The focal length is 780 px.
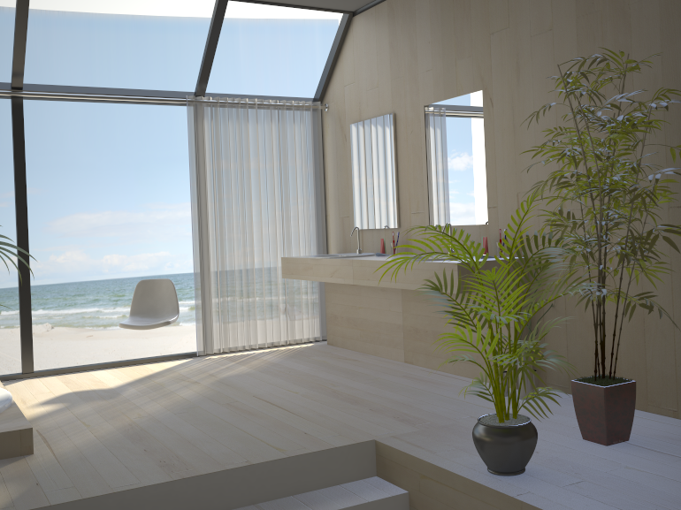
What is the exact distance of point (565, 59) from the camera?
4.31 metres

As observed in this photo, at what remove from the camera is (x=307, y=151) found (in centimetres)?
678

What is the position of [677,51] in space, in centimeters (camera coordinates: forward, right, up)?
(368, 161, 98)

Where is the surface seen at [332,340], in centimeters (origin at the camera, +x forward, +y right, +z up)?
(668, -7, -72)

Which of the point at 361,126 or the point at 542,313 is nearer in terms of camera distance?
the point at 542,313

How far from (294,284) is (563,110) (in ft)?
10.1

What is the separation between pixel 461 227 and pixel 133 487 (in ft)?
9.33

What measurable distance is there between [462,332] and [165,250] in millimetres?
13919

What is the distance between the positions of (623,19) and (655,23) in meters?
0.21

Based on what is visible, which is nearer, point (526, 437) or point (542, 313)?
point (526, 437)

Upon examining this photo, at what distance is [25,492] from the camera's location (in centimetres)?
320

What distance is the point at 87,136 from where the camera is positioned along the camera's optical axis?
1577 centimetres

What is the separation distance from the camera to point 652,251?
3.35 m

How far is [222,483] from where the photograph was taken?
336cm

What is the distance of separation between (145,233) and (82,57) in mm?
3739

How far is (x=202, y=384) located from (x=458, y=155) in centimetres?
229

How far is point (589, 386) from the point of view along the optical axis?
346 cm

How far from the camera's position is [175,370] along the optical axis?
19.1 feet

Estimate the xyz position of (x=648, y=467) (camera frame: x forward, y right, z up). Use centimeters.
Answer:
(312, 123, -84)

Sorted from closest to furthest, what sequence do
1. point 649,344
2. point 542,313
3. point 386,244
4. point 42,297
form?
1. point 649,344
2. point 542,313
3. point 386,244
4. point 42,297

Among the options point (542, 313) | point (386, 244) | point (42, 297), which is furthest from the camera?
point (42, 297)

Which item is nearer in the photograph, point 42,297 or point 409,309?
point 409,309

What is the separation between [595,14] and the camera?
410cm
